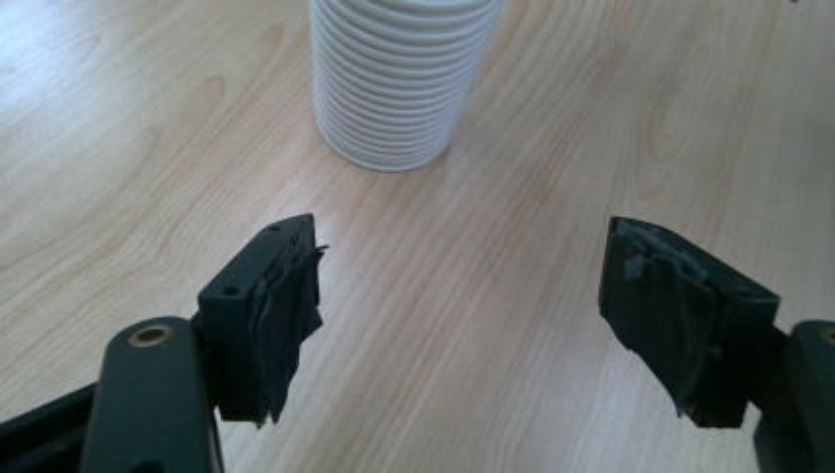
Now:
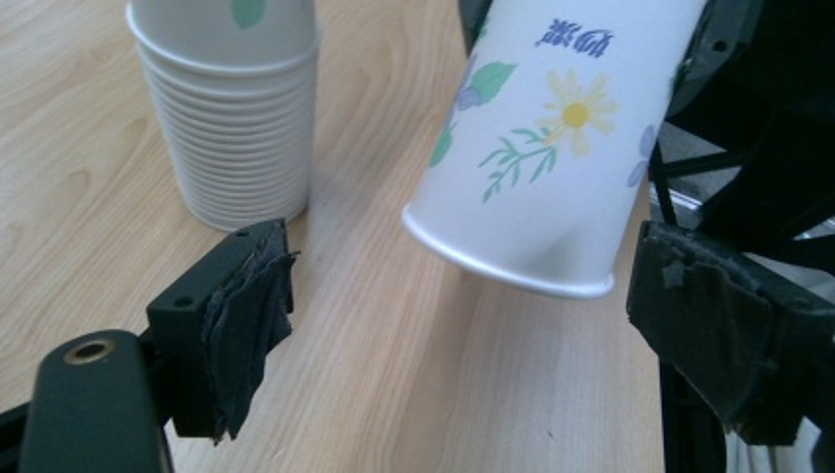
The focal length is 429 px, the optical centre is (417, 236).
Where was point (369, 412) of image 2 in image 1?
[495, 400]
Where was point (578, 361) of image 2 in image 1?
hidden
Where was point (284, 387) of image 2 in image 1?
[407, 352]
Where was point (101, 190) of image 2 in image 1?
[235, 100]
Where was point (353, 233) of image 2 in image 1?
[495, 188]
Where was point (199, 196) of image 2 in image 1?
[339, 121]
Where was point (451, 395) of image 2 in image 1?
[590, 398]
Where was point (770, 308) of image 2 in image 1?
on the gripper
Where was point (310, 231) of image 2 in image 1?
[447, 179]
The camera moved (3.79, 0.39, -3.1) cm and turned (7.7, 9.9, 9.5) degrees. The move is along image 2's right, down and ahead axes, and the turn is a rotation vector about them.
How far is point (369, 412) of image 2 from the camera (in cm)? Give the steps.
Same point in image 1: (495, 400)
Lens distortion: small
With the camera's turn undone = (495, 400) rotated by (-7.7, -9.9, -9.5) degrees = (454, 455)
Disparity in x = 454 - 369 = 85 px
Pixels from centre = 454 - 417 = 37 px
Depth = (focal length * move right - pixels from centre * move ahead) / disparity = (429 * 3.79 - 37 * (-3.1)) / 85 = (1625.91 - (-114.7)) / 85 = 1740.61 / 85 = 20.5 cm
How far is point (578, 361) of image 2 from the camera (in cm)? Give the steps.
Same point in image 1: hidden, so can't triangulate
Estimated depth: about 24.2 cm
